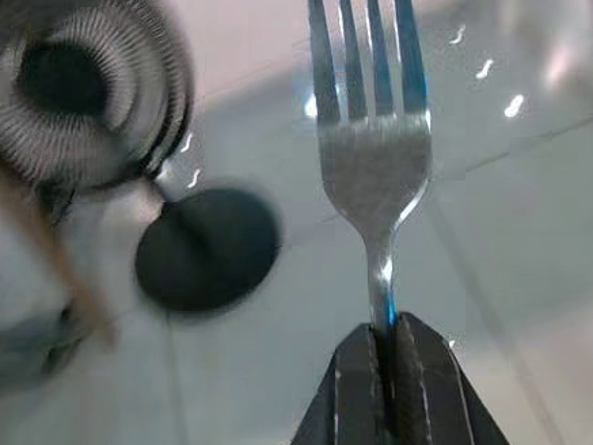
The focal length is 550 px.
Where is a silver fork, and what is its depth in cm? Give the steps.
Location: (376, 155)
Edges: (320, 143), (429, 134)
Apparent size = sqrt((429 - 320)^2 + (143 - 134)^2) = 109 px
Real size ≈ 2.4 cm
Distance from the camera = focal length * real size / apparent size = 550 * 2.4 / 109 = 12.1 cm
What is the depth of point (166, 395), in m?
0.931
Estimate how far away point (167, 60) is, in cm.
77.5
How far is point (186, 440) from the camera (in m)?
0.887
